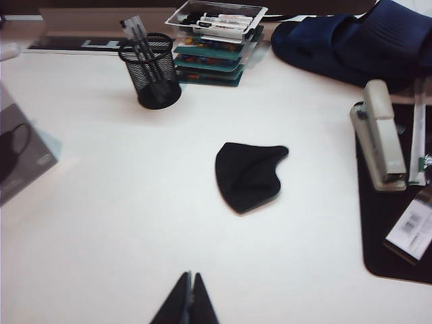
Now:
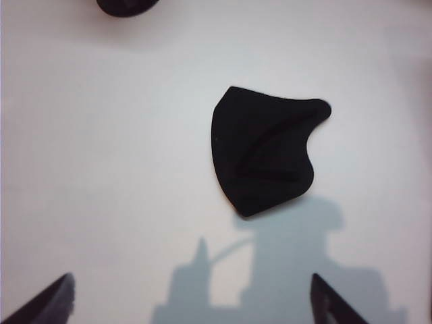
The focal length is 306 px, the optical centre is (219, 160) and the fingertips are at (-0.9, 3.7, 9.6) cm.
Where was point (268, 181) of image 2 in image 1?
[252, 190]
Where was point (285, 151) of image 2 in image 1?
[261, 173]
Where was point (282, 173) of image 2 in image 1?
[261, 185]
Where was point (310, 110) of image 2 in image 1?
[275, 151]
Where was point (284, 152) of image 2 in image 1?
[261, 174]
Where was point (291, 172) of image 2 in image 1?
[266, 184]
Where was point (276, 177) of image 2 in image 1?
[257, 187]
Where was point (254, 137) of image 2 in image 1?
[242, 167]
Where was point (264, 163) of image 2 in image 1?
[249, 181]
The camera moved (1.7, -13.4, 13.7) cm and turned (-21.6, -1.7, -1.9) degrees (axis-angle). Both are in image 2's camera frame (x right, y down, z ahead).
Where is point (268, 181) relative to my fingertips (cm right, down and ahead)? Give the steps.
In image 1: (252, 190)
Lens distortion: small
Corrected for the turn = (252, 190) rotated by (21.6, 1.7, 1.9) degrees = (264, 73)
Parallax in y = 73 − 181 = -108 px
Pixels from centre = 73 − 160 = -87 px
Depth = (focal length × move down − pixels from centre × move ahead) / parallax = (306 × (-13.4) − (-87) × 13.7) / (-108) = (-4100.4 − (-1191.9)) / (-108) = -2908.5 / (-108) = 26.9 cm
Right of the camera = (x − centre x) × depth / focal length = (268 − 219) × 26.9 / 306 = 4.3 cm
Down from the camera = (y − centre y) × depth / focal length = (181 − 160) × 26.9 / 306 = 1.8 cm
From the fingertips = (right, down, depth) − fingertips = (4.3, 1.8, 26.9) − (-0.9, 3.7, 9.6) = (5.2, -1.9, 17.3) cm
Between the fingers? no
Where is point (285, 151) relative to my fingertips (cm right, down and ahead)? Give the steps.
In image 1: (261, 173)
Lens distortion: small
Corrected for the turn = (261, 173) rotated by (21.6, 1.7, 1.9) degrees = (275, 55)
Parallax in y = 55 − 151 = -96 px
Pixels from centre = 55 − 160 = -105 px
Depth = (focal length × move down − pixels from centre × move ahead) / parallax = (306 × (-13.4) − (-105) × 13.7) / (-96) = (-4100.4 − (-1438.5)) / (-96) = -2661.9 / (-96) = 27.7 cm
Right of the camera = (x − centre x) × depth / focal length = (285 − 219) × 27.7 / 306 = 6.0 cm
Down from the camera = (y − centre y) × depth / focal length = (151 − 160) × 27.7 / 306 = -0.8 cm
From the fingertips = (right, down, depth) − fingertips = (6.0, -0.8, 27.7) − (-0.9, 3.7, 9.6) = (6.9, -4.5, 18.1) cm
Between the fingers? no
